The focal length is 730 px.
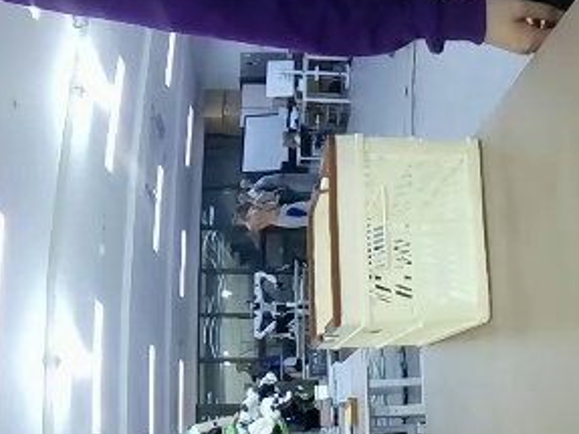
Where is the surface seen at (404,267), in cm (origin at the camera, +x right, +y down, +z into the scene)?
(14.4, 6.3, 90.4)

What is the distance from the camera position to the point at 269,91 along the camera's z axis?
18.241ft

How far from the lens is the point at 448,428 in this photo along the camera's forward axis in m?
1.096

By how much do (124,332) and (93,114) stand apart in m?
1.581

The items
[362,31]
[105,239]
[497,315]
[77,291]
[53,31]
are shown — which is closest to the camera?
[362,31]

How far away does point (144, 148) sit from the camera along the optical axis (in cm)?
540.0

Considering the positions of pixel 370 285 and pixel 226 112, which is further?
pixel 226 112

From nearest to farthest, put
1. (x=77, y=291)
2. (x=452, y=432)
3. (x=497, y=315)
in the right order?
(x=497, y=315), (x=452, y=432), (x=77, y=291)

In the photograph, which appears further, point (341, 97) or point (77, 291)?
point (341, 97)

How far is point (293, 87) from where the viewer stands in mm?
5539

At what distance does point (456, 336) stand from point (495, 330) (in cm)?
19.3

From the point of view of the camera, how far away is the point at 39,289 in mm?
4180

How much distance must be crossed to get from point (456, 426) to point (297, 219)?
4.512 metres

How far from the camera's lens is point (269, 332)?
5.517m

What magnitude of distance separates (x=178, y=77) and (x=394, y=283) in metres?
4.906

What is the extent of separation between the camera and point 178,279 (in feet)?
18.071

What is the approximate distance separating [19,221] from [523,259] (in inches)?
139.05

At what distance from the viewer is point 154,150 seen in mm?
5486

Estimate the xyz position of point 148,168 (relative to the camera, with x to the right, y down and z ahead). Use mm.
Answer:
(-1082, -373, 5455)

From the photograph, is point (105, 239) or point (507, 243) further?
point (105, 239)

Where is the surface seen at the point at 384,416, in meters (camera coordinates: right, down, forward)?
(0.620, 1.348, 4.735)

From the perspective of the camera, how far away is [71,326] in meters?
4.721

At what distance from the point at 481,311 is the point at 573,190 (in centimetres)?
28.3
